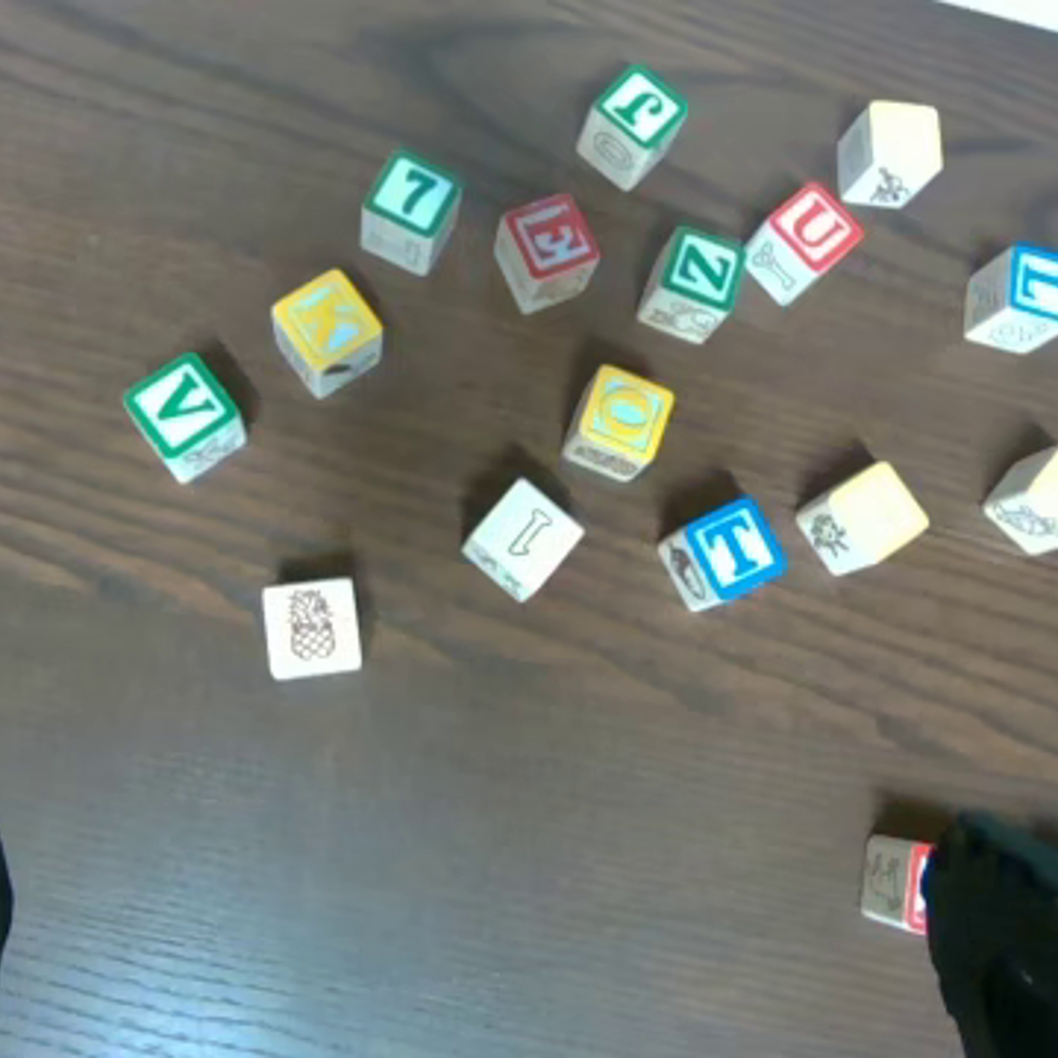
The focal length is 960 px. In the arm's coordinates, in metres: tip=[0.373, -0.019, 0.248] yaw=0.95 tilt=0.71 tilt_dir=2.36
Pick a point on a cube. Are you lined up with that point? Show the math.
Cube: at (1050, 504)
Where the gripper would land, going straight down: (356, 795)
Gap right in the picture ≈ 0.261 m
Gap up in the picture ≈ 0.111 m
Picture right, in the arm's axes = (cos(yaw), sin(yaw)) = (cos(0.95), sin(0.95)) = (0.582, 0.813)
Picture up, in the arm's axes = (-sin(yaw), cos(yaw)) = (-0.813, 0.582)
Move = gap right * picture right + gap up * picture up = 0.261 * (0.582, 0.813) + 0.111 * (-0.813, 0.582) = (0.062, 0.277) m
Target = tip + move = (0.373, -0.019) + (0.062, 0.277) = (0.435, 0.258) m
Distance to move = sqrt(0.062^2 + 0.277^2) = 0.284 m
Lined up (within 0.02 m)? 0.284 >= 0.02, so no
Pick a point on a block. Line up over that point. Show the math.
Block: at (180, 409)
Where the gripper would land, going straight down: (356, 795)
Gap right in the picture ≈ -0.067 m
Gap up in the picture ≈ 0.129 m
Picture right, in the arm's axes = (cos(yaw), sin(yaw)) = (cos(0.95), sin(0.95)) = (0.582, 0.813)
Picture up, in the arm's axes = (-sin(yaw), cos(yaw)) = (-0.813, 0.582)
Move = gap right * picture right + gap up * picture up = -0.067 * (0.582, 0.813) + 0.129 * (-0.813, 0.582) = (-0.144, 0.021) m
Target = tip + move = (0.373, -0.019) + (-0.144, 0.021) = (0.229, 0.002) m
Distance to move = sqrt((-0.144)^2 + 0.021^2) = 0.146 m
Lined up before the move (within 0.02 m)? 0.146 >= 0.02, so no
